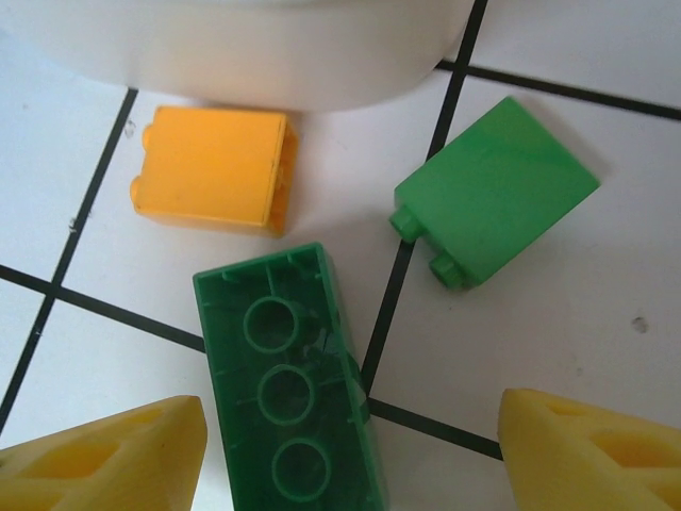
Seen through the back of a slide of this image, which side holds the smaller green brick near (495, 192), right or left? Left
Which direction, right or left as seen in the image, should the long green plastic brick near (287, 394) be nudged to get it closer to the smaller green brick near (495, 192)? Right
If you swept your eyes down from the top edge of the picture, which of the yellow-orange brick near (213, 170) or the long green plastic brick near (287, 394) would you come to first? The yellow-orange brick
